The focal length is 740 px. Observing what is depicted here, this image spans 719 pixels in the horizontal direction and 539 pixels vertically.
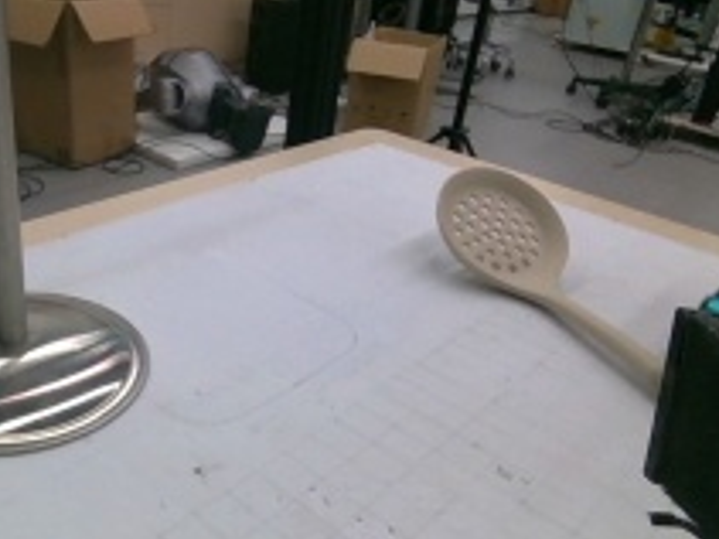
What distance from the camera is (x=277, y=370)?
16.31 inches

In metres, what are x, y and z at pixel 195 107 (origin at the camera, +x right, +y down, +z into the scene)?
(-0.607, -0.596, 2.683)

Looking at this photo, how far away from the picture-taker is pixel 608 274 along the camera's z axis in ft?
1.98

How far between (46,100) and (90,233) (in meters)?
1.94

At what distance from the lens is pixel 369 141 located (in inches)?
32.40

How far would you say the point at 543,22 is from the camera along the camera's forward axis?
5.26 meters

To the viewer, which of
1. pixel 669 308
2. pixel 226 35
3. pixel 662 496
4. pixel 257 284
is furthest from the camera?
pixel 226 35

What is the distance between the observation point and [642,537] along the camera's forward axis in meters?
0.35

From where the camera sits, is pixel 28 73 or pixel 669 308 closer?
pixel 669 308

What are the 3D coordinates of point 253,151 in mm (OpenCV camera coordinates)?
(-385, -419, 2635)

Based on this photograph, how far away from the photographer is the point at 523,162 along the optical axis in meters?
3.02

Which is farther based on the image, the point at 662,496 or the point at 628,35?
the point at 628,35

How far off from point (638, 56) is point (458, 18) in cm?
95.3

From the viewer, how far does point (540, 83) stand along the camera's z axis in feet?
13.74

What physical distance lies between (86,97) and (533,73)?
2.85 metres

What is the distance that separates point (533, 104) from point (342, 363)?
3574 millimetres

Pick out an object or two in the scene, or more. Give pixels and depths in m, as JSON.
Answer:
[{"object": "metal stand", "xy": [18, 366], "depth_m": 0.363}]

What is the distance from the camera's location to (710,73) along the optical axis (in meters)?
3.46
